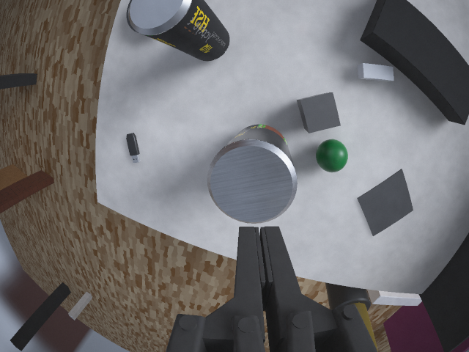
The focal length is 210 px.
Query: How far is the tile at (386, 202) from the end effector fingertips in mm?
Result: 270 mm.
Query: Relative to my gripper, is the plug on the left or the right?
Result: Left.
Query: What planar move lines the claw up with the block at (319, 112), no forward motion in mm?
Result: 78 mm to the right; 39 mm up.
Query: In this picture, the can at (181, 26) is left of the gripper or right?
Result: Left.
